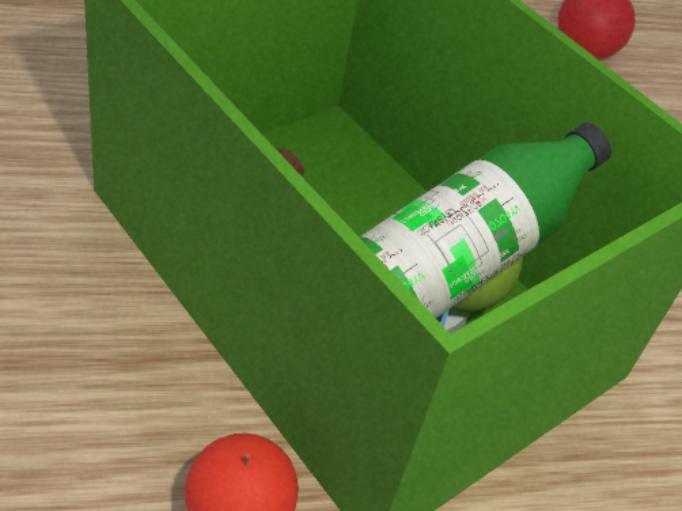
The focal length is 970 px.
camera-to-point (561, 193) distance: 59.8 cm
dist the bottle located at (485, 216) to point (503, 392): 10.5 cm
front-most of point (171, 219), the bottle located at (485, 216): The bottle located at (485, 216)
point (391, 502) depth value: 58.4 cm
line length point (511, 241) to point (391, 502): 17.3 cm
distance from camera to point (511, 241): 58.5 cm
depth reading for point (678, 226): 57.2 cm
